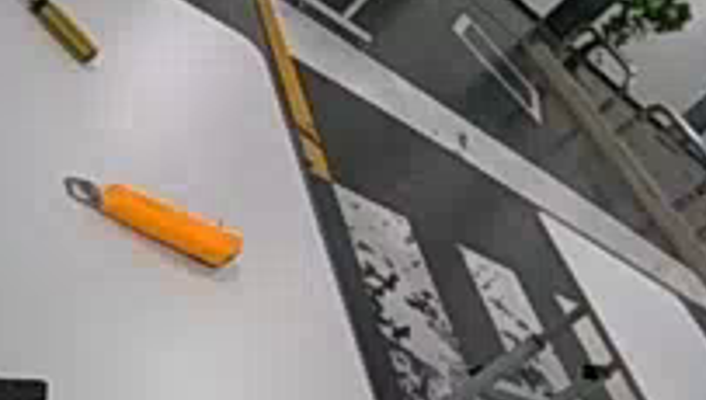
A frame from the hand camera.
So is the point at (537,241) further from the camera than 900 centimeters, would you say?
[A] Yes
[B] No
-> B
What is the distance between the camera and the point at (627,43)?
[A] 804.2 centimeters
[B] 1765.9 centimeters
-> A
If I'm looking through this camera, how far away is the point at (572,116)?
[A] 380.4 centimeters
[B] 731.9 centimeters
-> B
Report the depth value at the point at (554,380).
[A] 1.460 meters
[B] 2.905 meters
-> B
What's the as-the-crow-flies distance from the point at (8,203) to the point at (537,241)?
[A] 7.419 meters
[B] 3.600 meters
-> B
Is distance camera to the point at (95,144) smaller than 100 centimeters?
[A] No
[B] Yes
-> B
